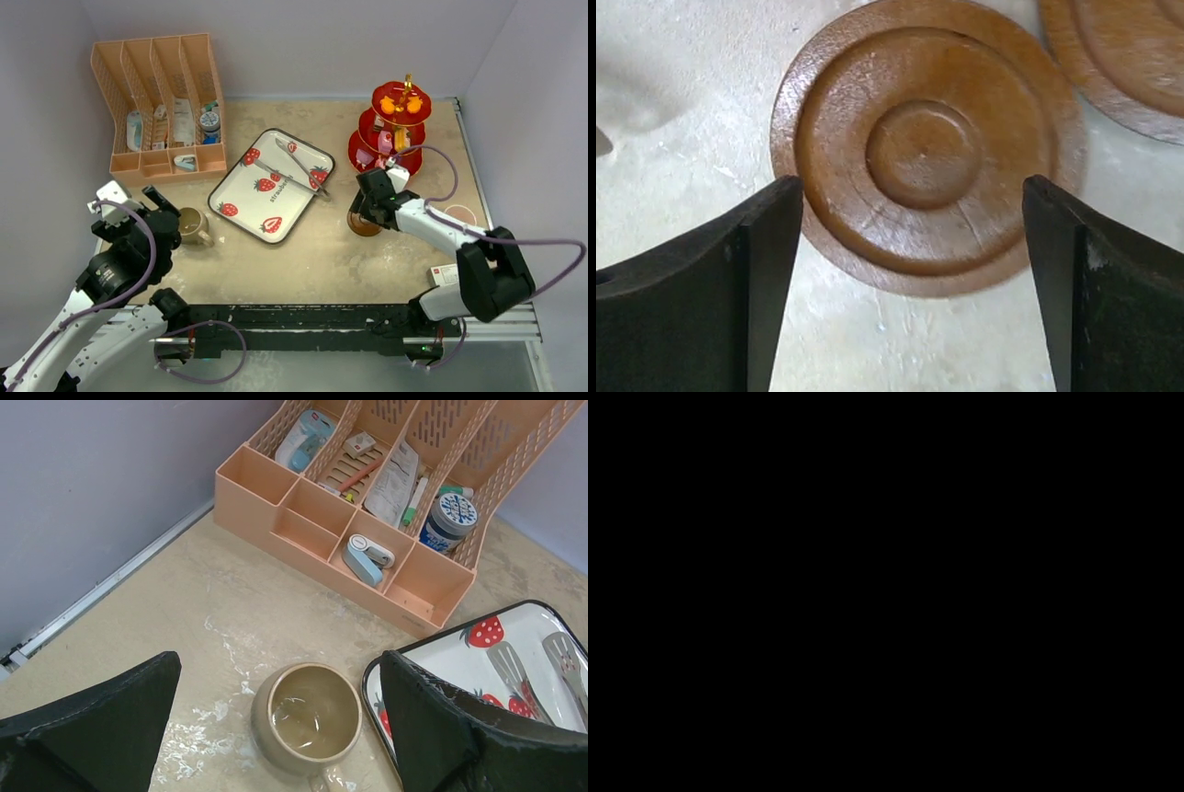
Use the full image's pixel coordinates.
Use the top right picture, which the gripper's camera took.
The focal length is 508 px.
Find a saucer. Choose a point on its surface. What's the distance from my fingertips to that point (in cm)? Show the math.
Where the fingertips would meet: pixel (912, 187), depth ~ 15.0 cm
Saucer: pixel (927, 146), depth ~ 17.9 cm
Ahead = object depth - fingertip depth = 17.9 - 15.0 = 2.9 cm
Right of the fingertips ~ 0.5 cm
Down from the fingertips ~ -1.1 cm
Distance = sqrt(ahead**2 + right**2 + down**2) = sqrt(2.9**2 + 0.5**2 + (-1.1)**2) = 3.1 cm
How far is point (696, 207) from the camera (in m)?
0.205
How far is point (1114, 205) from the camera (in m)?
0.180
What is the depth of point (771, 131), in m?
0.185
